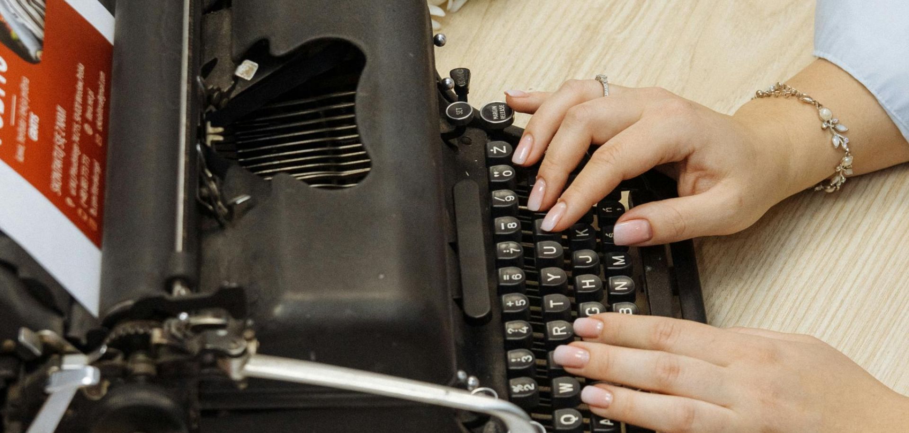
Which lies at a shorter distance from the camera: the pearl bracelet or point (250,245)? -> Point (250,245).
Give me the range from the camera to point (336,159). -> 62.1 centimeters.
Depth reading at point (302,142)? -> 62.3 centimeters.
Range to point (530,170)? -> 68.5 centimeters.
